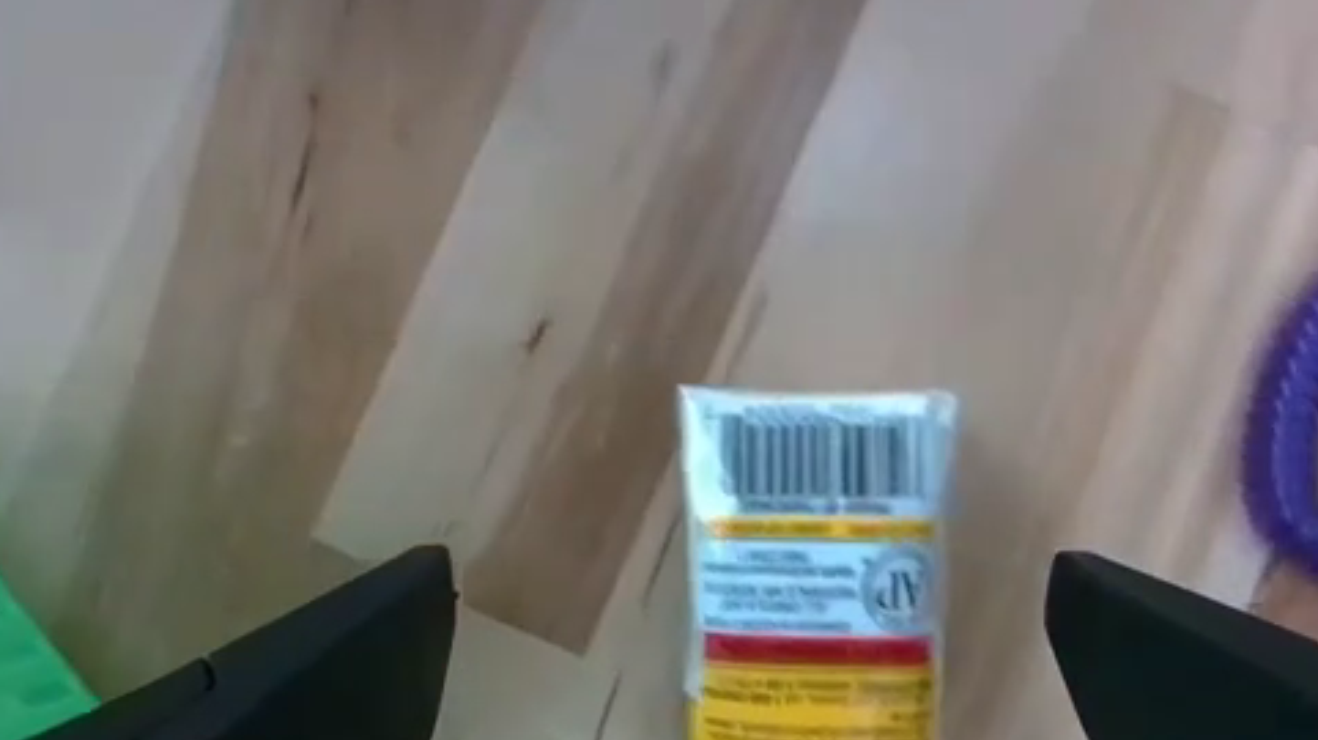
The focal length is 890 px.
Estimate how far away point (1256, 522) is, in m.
0.129
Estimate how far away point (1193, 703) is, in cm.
8.1
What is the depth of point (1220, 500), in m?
0.130
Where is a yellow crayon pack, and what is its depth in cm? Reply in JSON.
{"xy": [812, 664], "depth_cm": 11.3}
